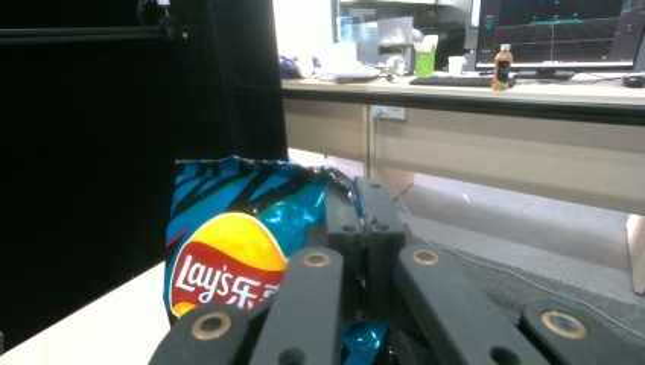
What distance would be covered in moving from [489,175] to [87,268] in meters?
1.607

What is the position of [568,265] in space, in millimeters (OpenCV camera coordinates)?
(1057, 353, 1412)

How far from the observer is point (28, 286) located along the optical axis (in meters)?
1.063

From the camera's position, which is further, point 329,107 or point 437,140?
point 329,107

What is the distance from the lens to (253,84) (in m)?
1.360

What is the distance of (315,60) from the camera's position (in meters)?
2.023

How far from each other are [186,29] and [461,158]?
123.3cm

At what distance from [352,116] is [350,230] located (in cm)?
163.1

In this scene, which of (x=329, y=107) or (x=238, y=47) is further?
(x=329, y=107)

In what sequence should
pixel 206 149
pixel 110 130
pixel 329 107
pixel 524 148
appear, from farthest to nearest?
pixel 329 107 → pixel 206 149 → pixel 524 148 → pixel 110 130

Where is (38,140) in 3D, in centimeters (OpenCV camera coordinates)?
(-87.1, -13.1, 101.0)

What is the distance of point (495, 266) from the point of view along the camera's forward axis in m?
1.435

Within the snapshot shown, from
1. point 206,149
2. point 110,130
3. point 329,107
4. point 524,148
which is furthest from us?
point 329,107

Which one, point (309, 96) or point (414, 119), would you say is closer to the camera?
point (309, 96)

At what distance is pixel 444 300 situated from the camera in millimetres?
59

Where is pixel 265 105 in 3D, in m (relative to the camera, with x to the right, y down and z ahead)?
(-0.235, -0.322, 1.372)

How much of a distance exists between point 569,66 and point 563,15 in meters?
0.202

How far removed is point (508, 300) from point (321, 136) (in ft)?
3.823

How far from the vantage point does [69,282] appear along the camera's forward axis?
114.8cm

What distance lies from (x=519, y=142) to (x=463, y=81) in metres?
0.351

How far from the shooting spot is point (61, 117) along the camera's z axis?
3.424ft

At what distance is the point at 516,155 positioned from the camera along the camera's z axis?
131.0 cm

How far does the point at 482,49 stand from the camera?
1550mm
